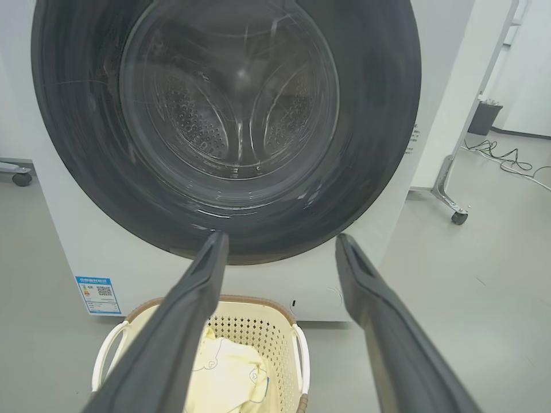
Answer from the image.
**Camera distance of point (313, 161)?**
17.5 inches

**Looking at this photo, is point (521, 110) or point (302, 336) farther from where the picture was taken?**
point (521, 110)

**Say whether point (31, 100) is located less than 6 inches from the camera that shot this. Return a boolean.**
false

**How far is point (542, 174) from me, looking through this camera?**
72.6 inches

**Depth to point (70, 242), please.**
19.2 inches

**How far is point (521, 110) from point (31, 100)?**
154.8 inches

